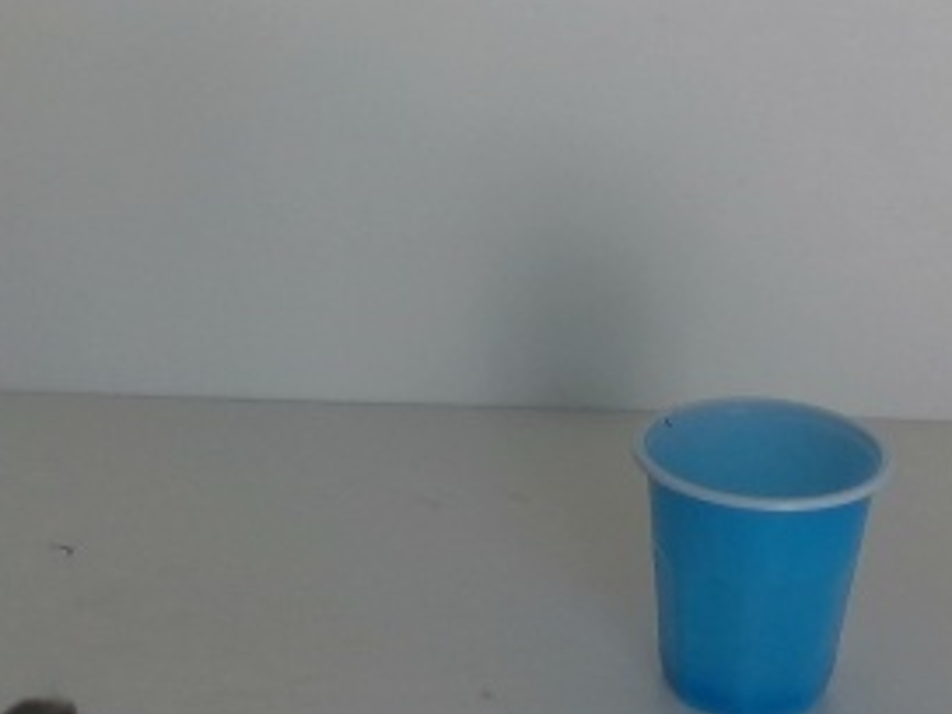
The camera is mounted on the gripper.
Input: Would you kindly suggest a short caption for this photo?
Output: Blue cup by a plain wall
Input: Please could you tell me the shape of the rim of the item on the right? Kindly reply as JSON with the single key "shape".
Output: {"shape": "round"}
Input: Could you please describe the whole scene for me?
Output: A blue plastic cup with a paler rim stands upright on a plain, light greyish surface, towards the right of the view. Behind it is a plain pale grey wall with a soft, dark shadow on it. A small part of a dark object shows at the bottom left corner, and there are a few tiny marks on the surface.
Input: For a two-finger grasp, how wide is the cup near <757, 561>? (Unit: centimeters) Number only.
Output: 5.7
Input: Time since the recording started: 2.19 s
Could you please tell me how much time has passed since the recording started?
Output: 2.19 s have passed since the recording started.
